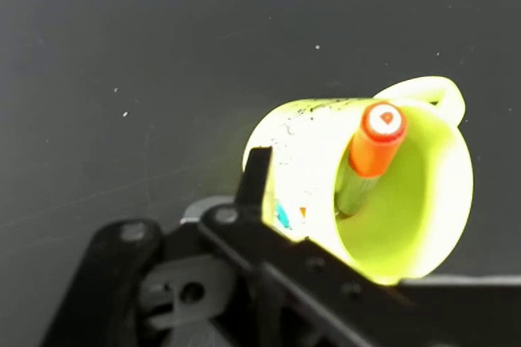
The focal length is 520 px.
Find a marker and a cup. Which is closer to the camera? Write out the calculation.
Marker: at (379, 135), depth ≈ 19.4 cm
Cup: at (395, 241), depth ≈ 27.3 cm
Comparison: 19.4 < 27.3
Closer to the camera: marker
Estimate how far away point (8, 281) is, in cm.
24.2
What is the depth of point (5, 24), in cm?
24.0
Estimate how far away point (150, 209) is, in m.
0.274
